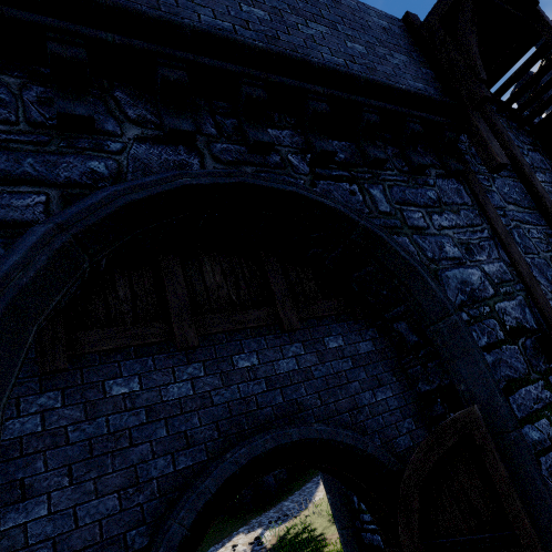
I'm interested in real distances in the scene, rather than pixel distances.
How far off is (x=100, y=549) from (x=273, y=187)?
3.80 meters

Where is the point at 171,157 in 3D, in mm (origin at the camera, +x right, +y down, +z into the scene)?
(-1125, -1264, 3999)

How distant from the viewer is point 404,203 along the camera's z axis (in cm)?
552

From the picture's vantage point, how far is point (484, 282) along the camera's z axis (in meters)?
5.45

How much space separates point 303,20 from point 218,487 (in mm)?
6544

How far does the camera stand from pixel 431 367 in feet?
15.8

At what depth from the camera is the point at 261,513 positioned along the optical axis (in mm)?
18031

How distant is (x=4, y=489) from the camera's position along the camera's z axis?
9.34ft

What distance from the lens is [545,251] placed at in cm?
678

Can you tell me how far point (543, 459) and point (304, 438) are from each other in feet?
10.1

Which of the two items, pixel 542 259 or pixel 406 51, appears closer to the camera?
pixel 542 259

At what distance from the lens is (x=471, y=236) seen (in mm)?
5911

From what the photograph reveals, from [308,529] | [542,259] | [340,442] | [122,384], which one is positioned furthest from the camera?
[308,529]

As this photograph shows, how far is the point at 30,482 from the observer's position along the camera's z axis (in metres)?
2.93

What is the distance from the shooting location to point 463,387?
4193 mm

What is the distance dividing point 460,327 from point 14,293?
4.51 metres

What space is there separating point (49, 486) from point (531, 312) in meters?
6.76

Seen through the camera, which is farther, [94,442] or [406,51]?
[406,51]

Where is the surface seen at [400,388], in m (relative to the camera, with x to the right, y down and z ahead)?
(1.83, 1.65, 5.00)

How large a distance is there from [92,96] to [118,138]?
565 mm

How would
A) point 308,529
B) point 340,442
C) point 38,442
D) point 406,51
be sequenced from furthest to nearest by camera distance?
1. point 308,529
2. point 406,51
3. point 340,442
4. point 38,442

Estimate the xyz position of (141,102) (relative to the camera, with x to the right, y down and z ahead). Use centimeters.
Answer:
(-150, -194, 421)
